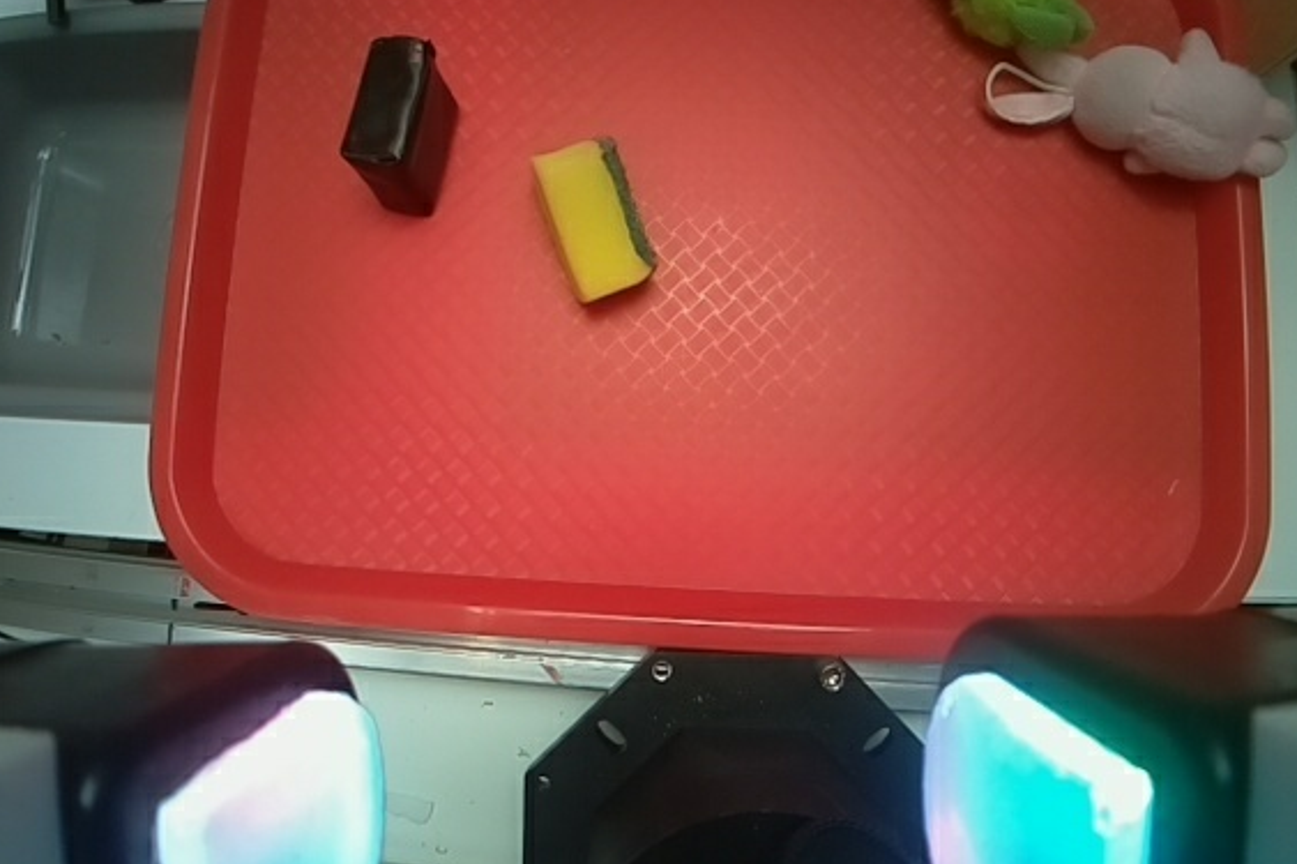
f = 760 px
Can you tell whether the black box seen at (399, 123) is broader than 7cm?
No
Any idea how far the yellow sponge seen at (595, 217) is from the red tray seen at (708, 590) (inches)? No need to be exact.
approx 6in
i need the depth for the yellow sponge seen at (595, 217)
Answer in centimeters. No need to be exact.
27cm.
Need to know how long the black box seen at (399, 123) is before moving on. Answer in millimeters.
close to 62mm
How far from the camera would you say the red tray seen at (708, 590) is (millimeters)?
Somewhere near 282mm.
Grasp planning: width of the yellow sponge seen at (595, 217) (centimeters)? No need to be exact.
Around 3cm across.
